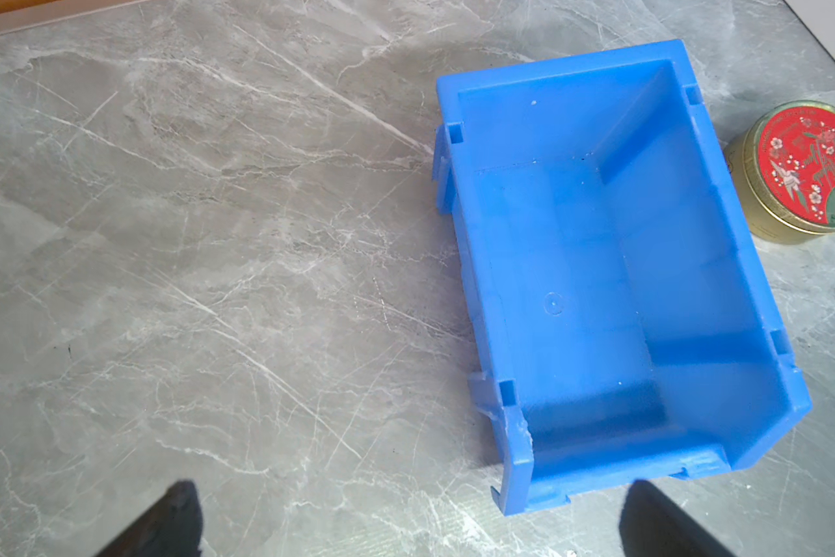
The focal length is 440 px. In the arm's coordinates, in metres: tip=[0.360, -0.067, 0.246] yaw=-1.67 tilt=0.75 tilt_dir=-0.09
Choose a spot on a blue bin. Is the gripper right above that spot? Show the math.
Blue bin: pixel (639, 377)
Going straight down, the gripper lands at: (412, 428)
Gap right in the picture ~ 0.169 m
Gap up in the picture ~ 0.032 m
Picture right, in the arm's axes = (cos(yaw), sin(yaw)) = (cos(-1.67), sin(-1.67)) = (-0.099, -0.995)
Picture up, in the arm's axes = (-sin(yaw), cos(yaw)) = (0.995, -0.099)
Move = gap right * picture right + gap up * picture up = 0.169 * (-0.099, -0.995) + 0.032 * (0.995, -0.099) = (0.015, -0.171) m
New position = tip + move = (0.360, -0.067) + (0.015, -0.171) = (0.375, -0.238) m
Length of the move = sqrt(0.015**2 + (-0.171)**2) = 0.172 m
Lined up (within 0.02 m)? 0.172 >= 0.02, so no
